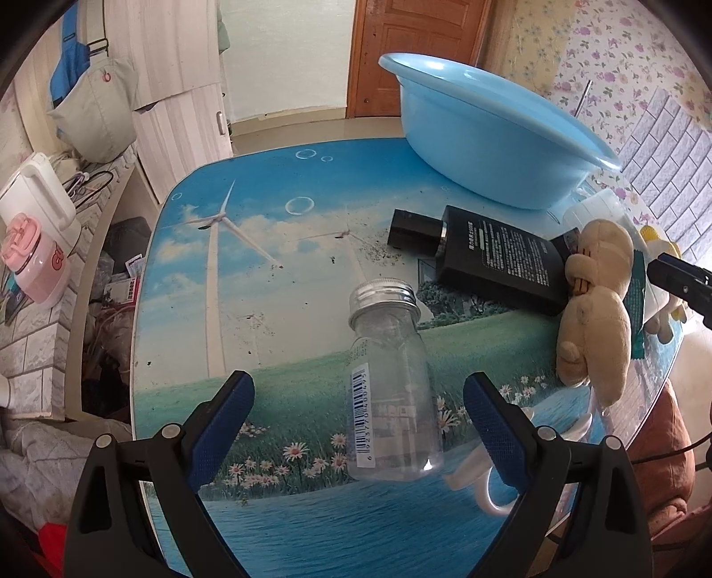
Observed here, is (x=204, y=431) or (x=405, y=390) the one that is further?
(x=405, y=390)

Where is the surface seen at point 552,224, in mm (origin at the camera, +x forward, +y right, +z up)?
(208, 188, 71)

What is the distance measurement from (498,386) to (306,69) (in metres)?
1.622

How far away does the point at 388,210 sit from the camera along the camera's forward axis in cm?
18.8

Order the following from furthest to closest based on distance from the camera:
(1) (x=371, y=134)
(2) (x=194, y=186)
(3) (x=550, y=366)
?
1. (1) (x=371, y=134)
2. (2) (x=194, y=186)
3. (3) (x=550, y=366)

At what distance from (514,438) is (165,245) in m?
0.224

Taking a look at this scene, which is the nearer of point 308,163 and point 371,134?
point 308,163

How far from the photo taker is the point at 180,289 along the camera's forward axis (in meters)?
0.142

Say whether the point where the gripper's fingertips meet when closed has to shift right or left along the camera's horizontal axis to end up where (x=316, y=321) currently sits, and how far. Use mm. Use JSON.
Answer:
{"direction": "left", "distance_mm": 21}

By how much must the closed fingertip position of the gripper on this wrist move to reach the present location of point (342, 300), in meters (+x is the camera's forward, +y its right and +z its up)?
(0.015, -0.008, 0.034)

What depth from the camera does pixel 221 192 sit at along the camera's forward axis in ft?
0.632

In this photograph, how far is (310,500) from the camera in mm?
92

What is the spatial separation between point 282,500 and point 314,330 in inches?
3.32

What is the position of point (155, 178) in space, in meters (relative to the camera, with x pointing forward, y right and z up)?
(0.684, -0.700, 0.411)

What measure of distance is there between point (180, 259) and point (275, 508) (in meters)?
0.157

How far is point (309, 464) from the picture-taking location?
3.95 inches

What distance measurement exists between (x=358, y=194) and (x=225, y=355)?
0.473 feet

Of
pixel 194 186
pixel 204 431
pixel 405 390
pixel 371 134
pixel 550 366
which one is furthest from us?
pixel 371 134

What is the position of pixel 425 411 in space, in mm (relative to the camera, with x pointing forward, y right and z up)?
(88, 24, -40)

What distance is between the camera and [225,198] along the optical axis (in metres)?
0.188

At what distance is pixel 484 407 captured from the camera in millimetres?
86

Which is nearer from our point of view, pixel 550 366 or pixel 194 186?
pixel 550 366

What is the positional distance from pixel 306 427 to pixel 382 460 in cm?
4.3

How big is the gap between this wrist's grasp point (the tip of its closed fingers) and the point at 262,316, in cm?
5.6

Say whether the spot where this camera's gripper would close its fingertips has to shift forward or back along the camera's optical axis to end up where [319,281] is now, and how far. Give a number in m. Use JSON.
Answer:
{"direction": "forward", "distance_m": 0.021}

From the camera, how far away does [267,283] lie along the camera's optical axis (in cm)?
14.8

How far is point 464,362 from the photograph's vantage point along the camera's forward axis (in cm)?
13.1
